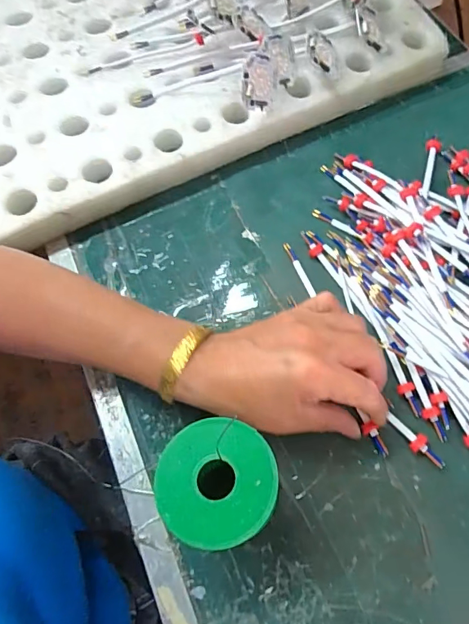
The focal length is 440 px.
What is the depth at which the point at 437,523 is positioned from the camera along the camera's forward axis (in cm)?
29.0

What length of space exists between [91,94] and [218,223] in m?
0.184

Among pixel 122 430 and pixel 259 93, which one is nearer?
pixel 122 430

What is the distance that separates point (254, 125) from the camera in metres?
0.419

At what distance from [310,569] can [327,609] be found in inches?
0.93

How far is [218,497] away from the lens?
0.816ft

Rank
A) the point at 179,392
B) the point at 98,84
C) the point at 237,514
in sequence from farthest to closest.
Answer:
the point at 98,84
the point at 179,392
the point at 237,514

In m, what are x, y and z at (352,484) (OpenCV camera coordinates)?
(0.084, 0.121, 0.306)

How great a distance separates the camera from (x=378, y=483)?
304 millimetres

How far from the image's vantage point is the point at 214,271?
1.283 ft

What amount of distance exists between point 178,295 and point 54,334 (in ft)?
0.358

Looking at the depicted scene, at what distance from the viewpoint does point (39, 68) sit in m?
0.468

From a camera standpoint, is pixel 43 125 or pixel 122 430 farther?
pixel 43 125

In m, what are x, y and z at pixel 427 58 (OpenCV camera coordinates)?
(0.203, -0.265, 0.444)

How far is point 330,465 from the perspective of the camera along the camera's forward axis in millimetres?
313

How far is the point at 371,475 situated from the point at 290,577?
84mm

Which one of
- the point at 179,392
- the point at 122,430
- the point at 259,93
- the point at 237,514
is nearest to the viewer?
the point at 237,514

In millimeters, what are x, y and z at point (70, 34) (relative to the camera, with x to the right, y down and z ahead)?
(-171, -296, 483)

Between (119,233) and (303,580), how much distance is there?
31.4cm

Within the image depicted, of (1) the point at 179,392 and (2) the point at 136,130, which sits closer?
(1) the point at 179,392

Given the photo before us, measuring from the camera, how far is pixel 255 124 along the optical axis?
41.9 centimetres

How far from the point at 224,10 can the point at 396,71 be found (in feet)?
0.595

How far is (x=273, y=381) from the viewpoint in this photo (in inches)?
10.86
